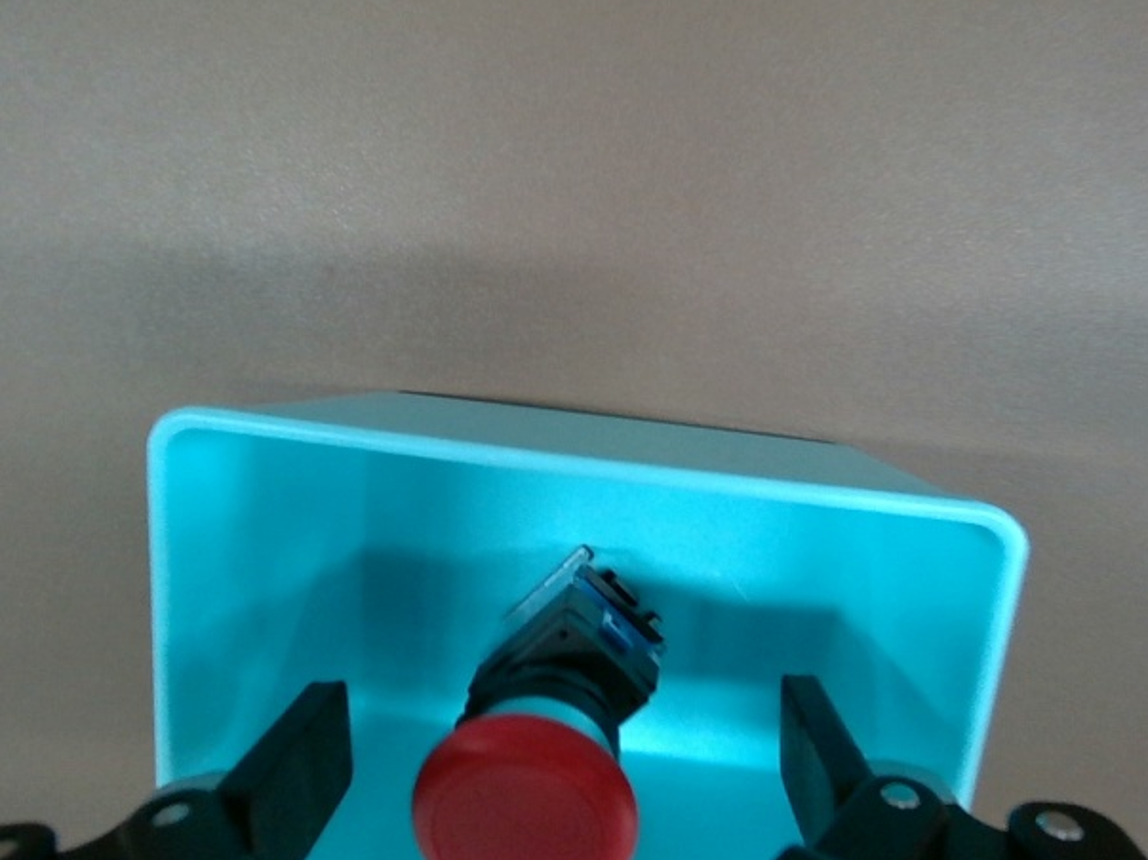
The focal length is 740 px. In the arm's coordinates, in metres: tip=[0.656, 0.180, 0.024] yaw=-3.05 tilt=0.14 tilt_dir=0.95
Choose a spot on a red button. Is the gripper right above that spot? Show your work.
Red button: at (518, 790)
Going straight down, the gripper lands at: (568, 696)
Error right in the image: about -0.001 m
Error up in the image: about 0.010 m (measured parallel to the ground, though from here the point appears below the landing spot)
Image right, in the arm's axes = (cos(yaw), sin(yaw)) = (cos(-3.05), sin(-3.05)) = (-0.996, -0.091)
Image up, in the arm's axes = (-sin(yaw), cos(yaw)) = (0.091, -0.996)
Move = error right * image right + error up * image up = -0.001 * (-0.996, -0.091) + 0.010 * (0.091, -0.996) = (0.002, -0.010) m
Goal = tip + move = (0.656, 0.180) + (0.002, -0.010) = (0.658, 0.170) m
Length of the move = sqrt(0.002^2 + (-0.010)^2) = 0.010 m
Lined up (within 0.02 m)? 0.010 < 0.02, so yes
